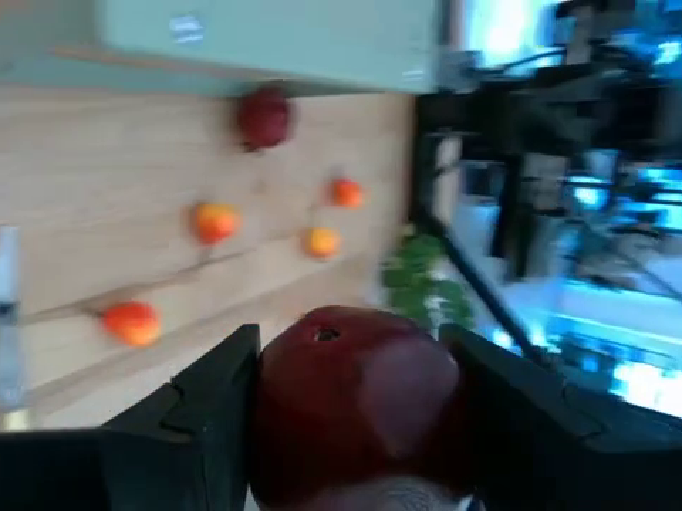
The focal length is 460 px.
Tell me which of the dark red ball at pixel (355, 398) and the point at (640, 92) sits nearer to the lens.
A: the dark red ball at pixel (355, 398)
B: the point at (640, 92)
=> A
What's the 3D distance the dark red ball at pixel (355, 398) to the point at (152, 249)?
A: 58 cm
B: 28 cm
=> B
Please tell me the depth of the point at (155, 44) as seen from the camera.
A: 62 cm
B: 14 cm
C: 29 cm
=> B
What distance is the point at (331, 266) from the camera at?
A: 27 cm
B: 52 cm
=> B
